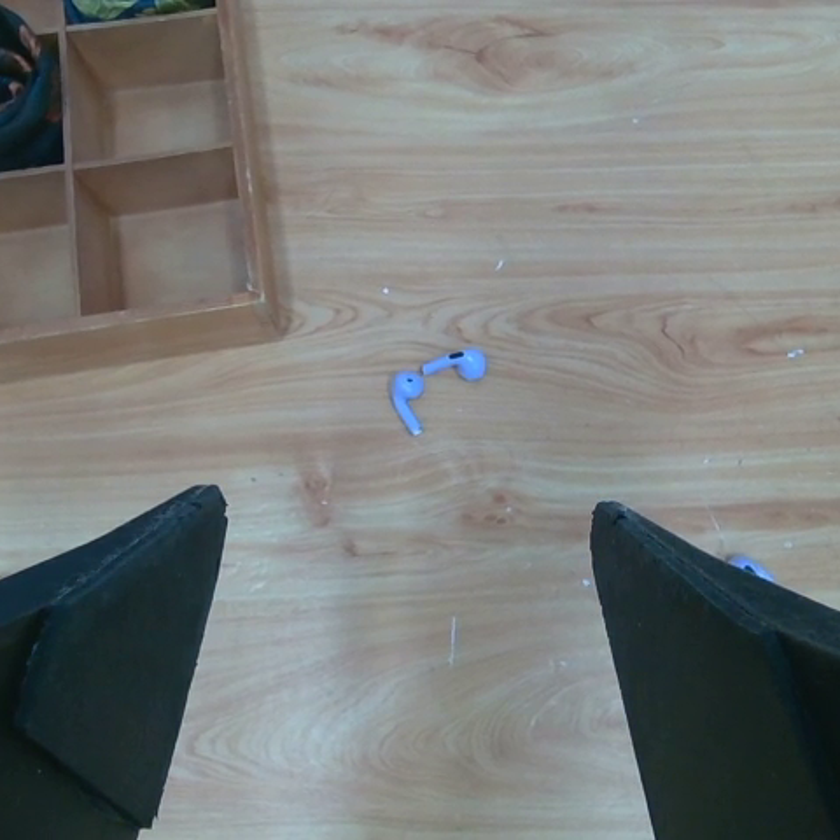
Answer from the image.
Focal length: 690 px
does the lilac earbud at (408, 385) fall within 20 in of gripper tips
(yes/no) Yes.
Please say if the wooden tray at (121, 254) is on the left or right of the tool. Left.
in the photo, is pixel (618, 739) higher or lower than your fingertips Lower.
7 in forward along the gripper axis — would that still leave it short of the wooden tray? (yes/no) Yes.
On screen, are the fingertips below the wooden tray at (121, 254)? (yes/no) Yes.
